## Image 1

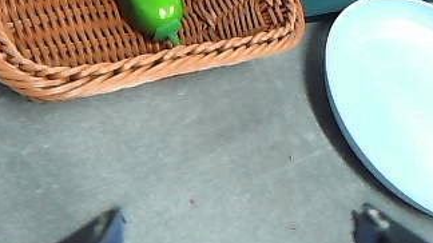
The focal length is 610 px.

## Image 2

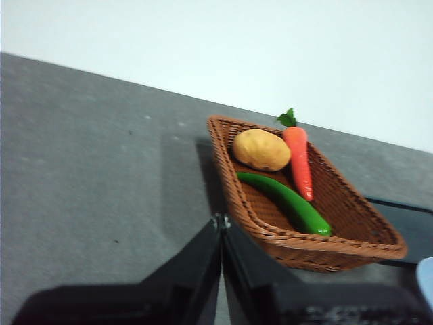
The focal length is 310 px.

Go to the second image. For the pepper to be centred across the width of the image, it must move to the left.
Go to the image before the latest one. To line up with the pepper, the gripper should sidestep left.
